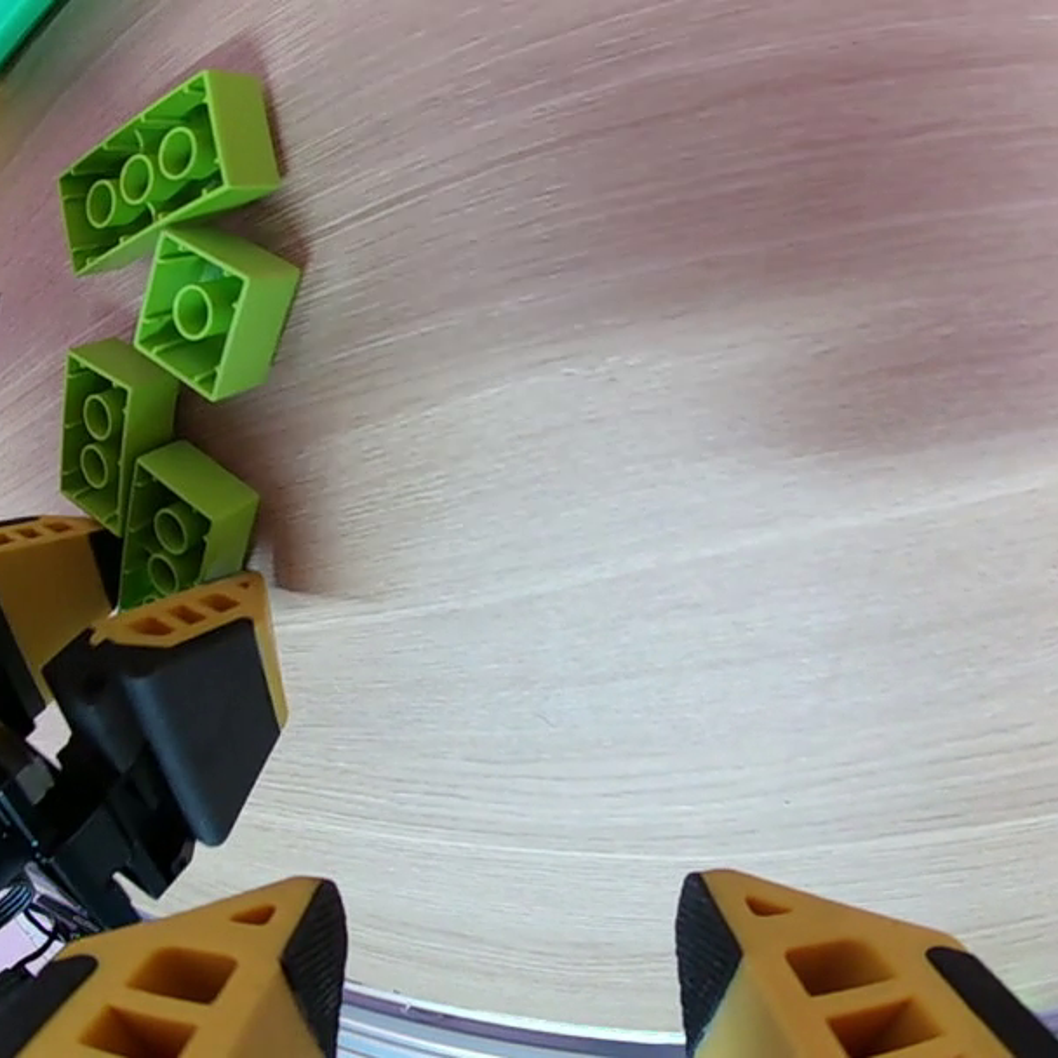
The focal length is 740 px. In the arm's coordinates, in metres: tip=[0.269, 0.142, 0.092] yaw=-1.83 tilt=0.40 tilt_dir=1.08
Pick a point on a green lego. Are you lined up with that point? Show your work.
Green lego: pixel (194, 155)
Spot straight below the gripper: (654, 631)
Gap right in the image ≈ -0.101 m
Gap up in the image ≈ 0.110 m
Image right, in the arm's axes = (cos(yaw), sin(yaw)) = (cos(-1.83), sin(-1.83)) = (-0.256, -0.967)
Image up, in the arm's axes = (-sin(yaw), cos(yaw)) = (0.967, -0.256)
Move = gap right · image right + gap up · image up = -0.101 · (-0.256, -0.967) + 0.110 · (0.967, -0.256) = (0.132, 0.070) m
New position = tip + move = (0.269, 0.142) + (0.132, 0.070) = (0.401, 0.212) m
Length of the move = √(0.132² + 0.070²) = 0.149 m
Lined up (within 0.02 m)? 0.149 ≥ 0.02, so no
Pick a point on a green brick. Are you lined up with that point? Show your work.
Green brick: pixel (218, 303)
Spot straight below the gripper: (654, 631)
Gap right in the image ≈ -0.097 m
Gap up in the image ≈ 0.074 m
Image right, in the arm's axes = (cos(yaw), sin(yaw)) = (cos(-1.83), sin(-1.83)) = (-0.256, -0.967)
Image up, in the arm's axes = (-sin(yaw), cos(yaw)) = (0.967, -0.256)
Move = gap right · image right + gap up · image up = -0.097 · (-0.256, -0.967) + 0.074 · (0.967, -0.256) = (0.096, 0.075) m
New position = tip + move = (0.269, 0.142) + (0.096, 0.075) = (0.365, 0.217) m
Length of the move = √(0.096² + 0.075²) = 0.122 m
Lined up (within 0.02 m)? 0.122 ≥ 0.02, so no
